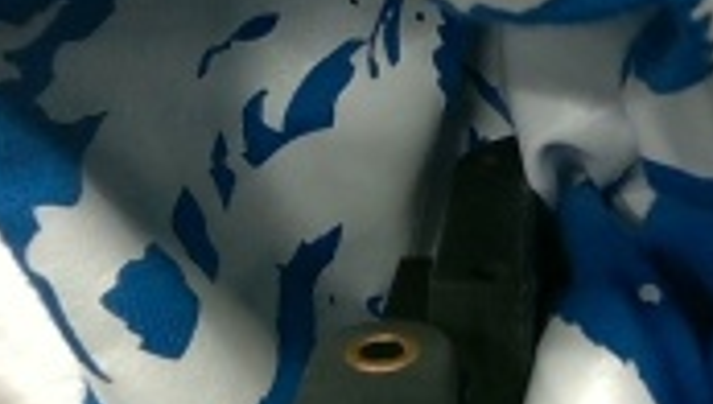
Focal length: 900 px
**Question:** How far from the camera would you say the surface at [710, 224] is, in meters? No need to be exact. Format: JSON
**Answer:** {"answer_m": 0.08}

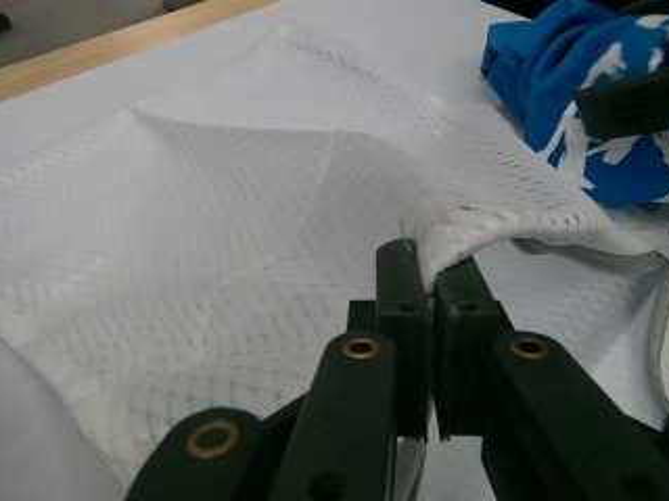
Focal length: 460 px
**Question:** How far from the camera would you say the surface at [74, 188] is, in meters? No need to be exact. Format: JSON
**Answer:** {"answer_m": 0.26}

